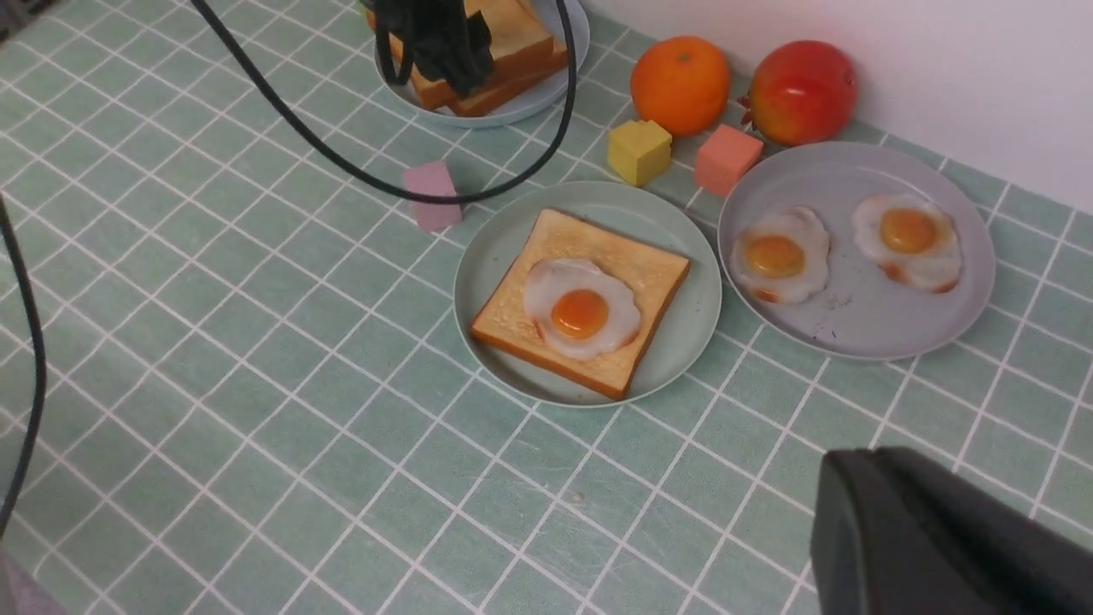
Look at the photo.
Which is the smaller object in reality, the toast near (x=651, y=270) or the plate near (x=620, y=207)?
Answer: The toast
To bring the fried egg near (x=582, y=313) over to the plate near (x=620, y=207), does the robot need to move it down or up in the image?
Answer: Up
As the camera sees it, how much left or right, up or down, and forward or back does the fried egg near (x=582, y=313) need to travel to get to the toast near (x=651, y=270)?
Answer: 1.9 inches to the right, 1.2 inches up, 0.9 inches forward
